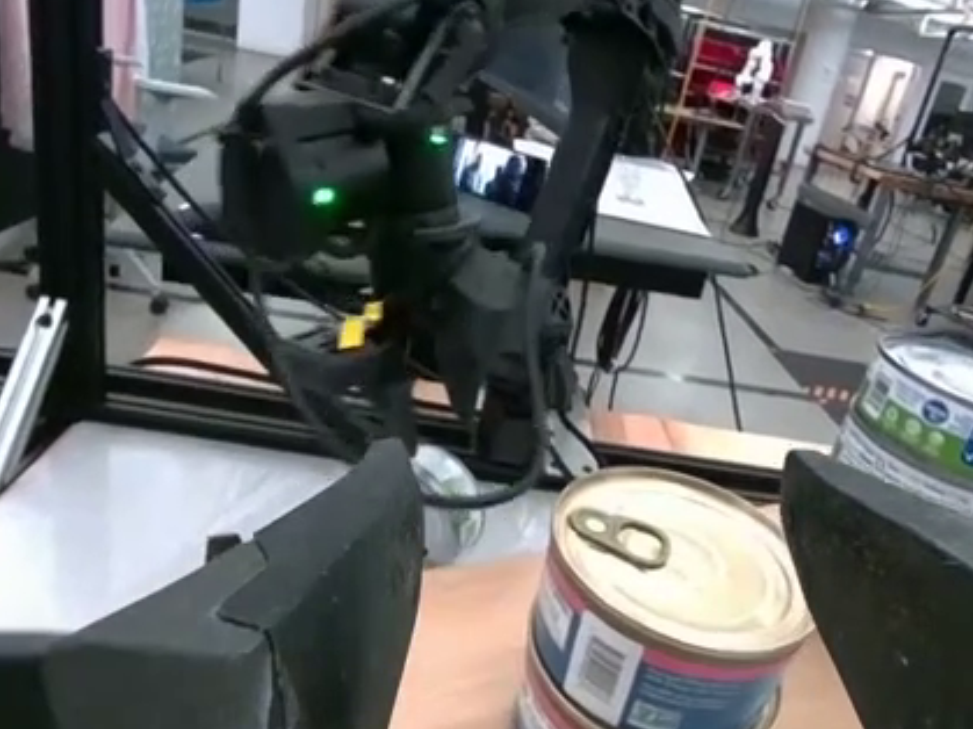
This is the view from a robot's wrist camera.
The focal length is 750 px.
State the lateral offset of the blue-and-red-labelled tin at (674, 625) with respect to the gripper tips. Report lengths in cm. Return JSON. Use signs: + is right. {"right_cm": 2.4}
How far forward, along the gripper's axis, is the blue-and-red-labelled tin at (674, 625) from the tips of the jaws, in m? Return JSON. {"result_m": 0.068}
